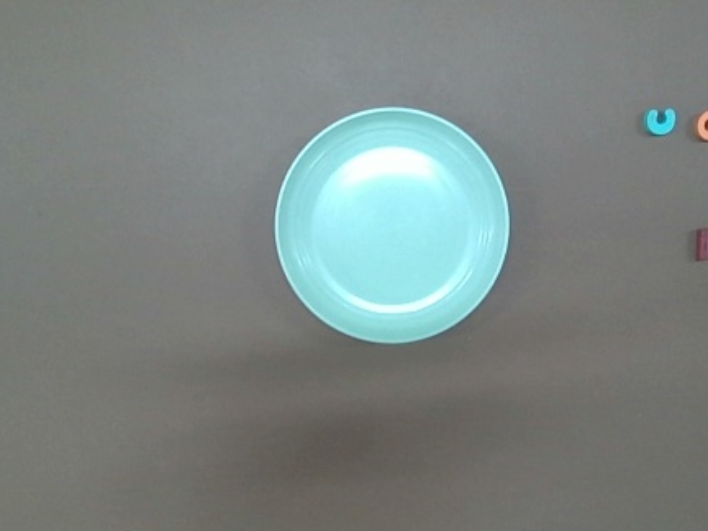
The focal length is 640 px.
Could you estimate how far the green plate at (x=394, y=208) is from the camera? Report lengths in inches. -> 21.7 inches
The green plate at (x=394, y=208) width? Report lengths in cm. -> 19.7 centimetres
